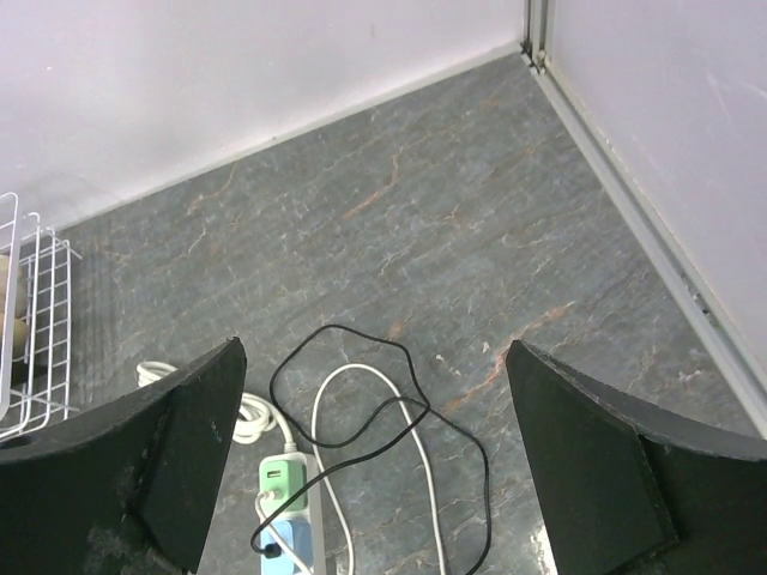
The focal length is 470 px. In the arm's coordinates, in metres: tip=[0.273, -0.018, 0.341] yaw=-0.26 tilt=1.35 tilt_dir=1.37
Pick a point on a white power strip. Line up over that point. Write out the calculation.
White power strip: pixel (309, 514)
Spot straight below the gripper: (470, 468)
Offset right in the picture ≈ -0.141 m
Offset up in the picture ≈ -0.038 m
Picture right, in the arm's axes = (cos(yaw), sin(yaw)) = (cos(-0.26), sin(-0.26)) = (0.966, -0.257)
Picture up, in the arm's axes = (-sin(yaw), cos(yaw)) = (0.257, 0.966)
Move = offset right * picture right + offset up * picture up = -0.141 * (0.966, -0.257) + (-0.038) * (0.257, 0.966) = (-0.146, 0.000) m
Target = tip + move = (0.273, -0.018) + (-0.146, 0.000) = (0.127, -0.018) m
Length of the move = sqrt((-0.146)^2 + 0.000^2) = 0.146 m
Lined up already (within 0.02 m)? 0.146 >= 0.02, so no
